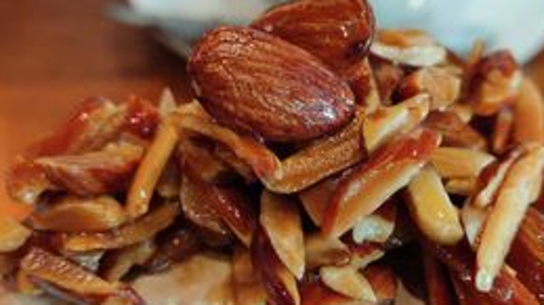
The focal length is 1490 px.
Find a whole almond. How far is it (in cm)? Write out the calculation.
Position in the image: (267, 87)
Edge pixels: (190, 57), (351, 116)
Apparent span = √((351 − 190)² + (116 − 57)²) = 171 px
Physical span ≈ 2.3 cm
Distance = focal length × physical span ÷ apparent span = 1490 × 2.3 ÷ 171 = 20.0 cm
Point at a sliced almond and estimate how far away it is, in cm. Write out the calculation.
Position in the image: (509, 213)
Edge pixels: (477, 289), (538, 148)
Apparent span = √((538 − 477)² + (289 − 148)²) = 154 px
Physical span ≈ 2.0 cm
Distance = focal length × physical span ÷ apparent span = 1490 × 2.0 ÷ 154 = 19.4 cm
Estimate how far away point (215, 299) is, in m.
0.199
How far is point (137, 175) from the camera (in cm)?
20.0
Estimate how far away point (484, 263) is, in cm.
19.4
